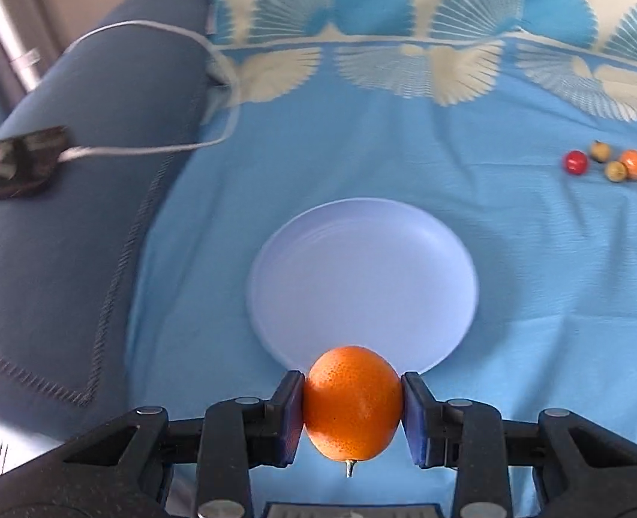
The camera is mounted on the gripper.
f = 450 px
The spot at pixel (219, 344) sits 39.0 centimeters from the camera.
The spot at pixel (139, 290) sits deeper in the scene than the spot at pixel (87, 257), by 7.2 centimeters.
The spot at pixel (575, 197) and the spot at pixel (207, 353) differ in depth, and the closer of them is the spot at pixel (207, 353).
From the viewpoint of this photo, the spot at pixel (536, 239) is 42.2 centimeters away.
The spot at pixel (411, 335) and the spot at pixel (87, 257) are 29.2 centimeters apart.
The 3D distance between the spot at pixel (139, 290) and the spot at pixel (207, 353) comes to 10.9 centimeters.
